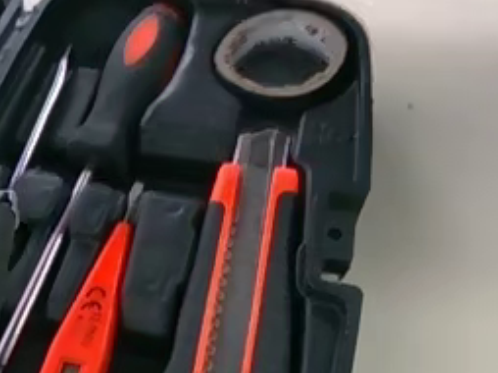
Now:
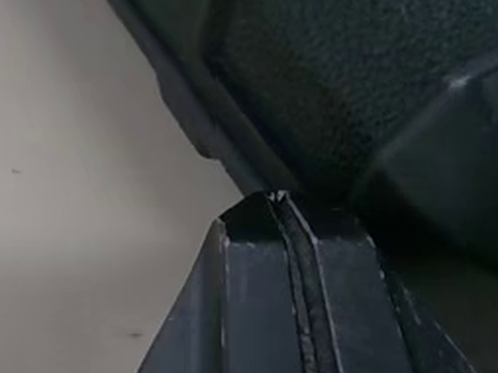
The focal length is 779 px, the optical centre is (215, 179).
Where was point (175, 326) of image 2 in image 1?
on the gripper
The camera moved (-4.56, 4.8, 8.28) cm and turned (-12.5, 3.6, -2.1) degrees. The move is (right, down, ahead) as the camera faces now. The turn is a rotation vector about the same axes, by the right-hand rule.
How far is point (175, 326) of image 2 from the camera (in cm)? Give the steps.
Same point in image 1: it moves with the camera, so can't triangulate
Depth ≈ 7.1 cm
